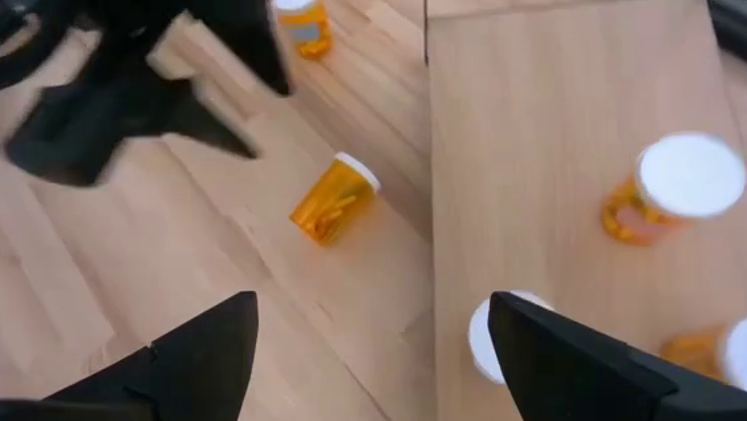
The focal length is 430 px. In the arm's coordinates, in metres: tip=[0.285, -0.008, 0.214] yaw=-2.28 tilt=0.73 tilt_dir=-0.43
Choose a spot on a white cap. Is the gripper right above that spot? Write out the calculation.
White cap: pixel (693, 175)
Spot straight below the gripper: (424, 356)
Offset right in the image ≈ 0.143 m
Offset up in the image ≈ 0.079 m
Image right, in the arm's axes = (cos(yaw), sin(yaw)) = (cos(-2.28), sin(-2.28)) = (-0.651, -0.759)
Image up, in the arm's axes = (-sin(yaw), cos(yaw)) = (0.759, -0.651)
Move = offset right × image right + offset up × image up = 0.143 × (-0.651, -0.759) + 0.079 × (0.759, -0.651) = (-0.033, -0.160) m
Goal = tip + move = (0.285, -0.008) + (-0.033, -0.160) = (0.252, -0.168) m
Distance to move = √((-0.033)² + (-0.160)²) = 0.163 m
Lined up (within 0.02 m)? 0.163 ≥ 0.02, so no
